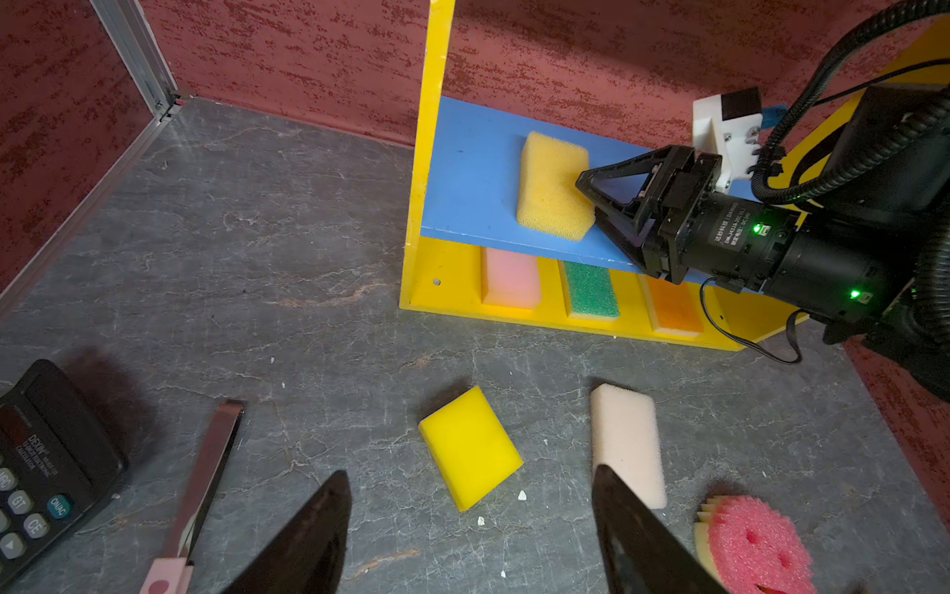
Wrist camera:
For a person standing where the camera is and facing the same way, which hand, right or left, is nearer to the white sponge near (625, 431)?
1. right
2. left
=> 1. right
To reach the white sponge near (625, 431) starting at the yellow base tier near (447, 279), which would be the wrong way to move in the image, left or right?
1. right
2. left
=> 2. left
